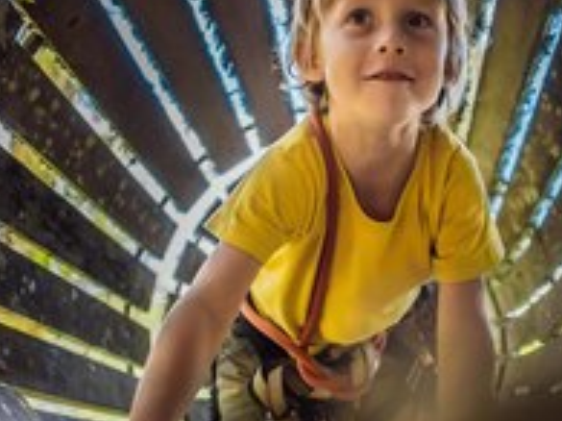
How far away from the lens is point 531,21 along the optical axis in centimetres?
216

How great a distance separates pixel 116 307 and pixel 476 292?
1.10 meters

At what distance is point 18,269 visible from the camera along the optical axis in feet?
6.62

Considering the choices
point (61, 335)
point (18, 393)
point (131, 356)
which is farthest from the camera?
point (131, 356)

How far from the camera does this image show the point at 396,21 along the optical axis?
160 centimetres

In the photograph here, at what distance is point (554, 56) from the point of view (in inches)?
83.9

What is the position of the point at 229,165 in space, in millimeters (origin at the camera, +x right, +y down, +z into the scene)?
(-123, -109, 2935)

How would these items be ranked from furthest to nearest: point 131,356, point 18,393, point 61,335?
point 131,356
point 61,335
point 18,393

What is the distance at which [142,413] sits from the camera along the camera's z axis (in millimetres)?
1373

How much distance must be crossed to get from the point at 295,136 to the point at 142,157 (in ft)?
2.99

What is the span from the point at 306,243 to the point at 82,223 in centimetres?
78

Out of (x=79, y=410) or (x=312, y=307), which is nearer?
(x=312, y=307)

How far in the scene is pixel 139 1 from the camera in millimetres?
2287

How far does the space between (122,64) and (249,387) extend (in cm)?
73

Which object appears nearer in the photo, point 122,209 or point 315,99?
point 315,99

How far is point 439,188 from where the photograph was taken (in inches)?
67.6

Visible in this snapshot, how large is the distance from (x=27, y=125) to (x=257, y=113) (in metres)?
0.97

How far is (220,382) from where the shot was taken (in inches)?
78.9

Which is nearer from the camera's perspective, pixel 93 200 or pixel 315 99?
pixel 315 99

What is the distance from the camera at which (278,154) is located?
1693mm

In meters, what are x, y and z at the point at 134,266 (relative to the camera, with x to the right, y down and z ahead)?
(-0.32, 0.12, 2.72)

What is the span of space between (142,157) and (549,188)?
2.82 feet

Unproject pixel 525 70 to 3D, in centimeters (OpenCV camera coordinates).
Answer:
(47, -27, 226)
